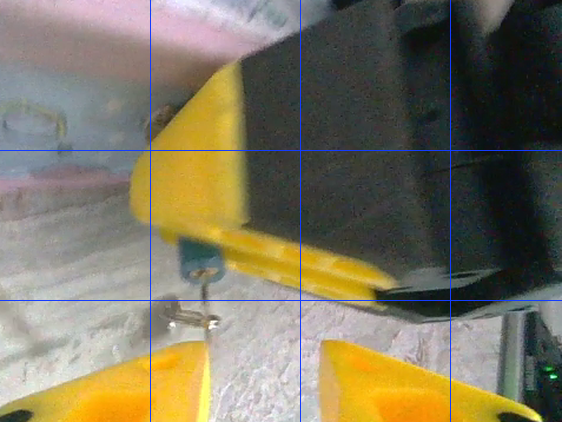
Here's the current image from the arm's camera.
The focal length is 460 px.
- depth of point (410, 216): 83 millimetres.
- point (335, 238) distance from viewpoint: 84 millimetres.
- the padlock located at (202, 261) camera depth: 110 millimetres.
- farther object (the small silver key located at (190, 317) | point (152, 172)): The small silver key located at (190, 317).
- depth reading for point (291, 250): 91 millimetres.
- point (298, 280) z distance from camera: 124 millimetres.
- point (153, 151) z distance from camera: 106 millimetres.
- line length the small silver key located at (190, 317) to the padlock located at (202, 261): 53 millimetres.
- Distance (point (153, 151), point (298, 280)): 50 millimetres.
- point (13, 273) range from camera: 121 millimetres.
